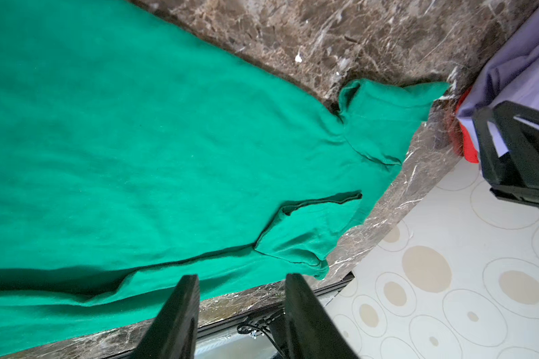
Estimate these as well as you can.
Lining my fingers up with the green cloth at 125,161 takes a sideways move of 85mm to the left.
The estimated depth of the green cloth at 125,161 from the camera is 167mm.
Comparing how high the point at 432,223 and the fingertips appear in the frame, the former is higher.
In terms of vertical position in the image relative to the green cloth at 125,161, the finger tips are further down.
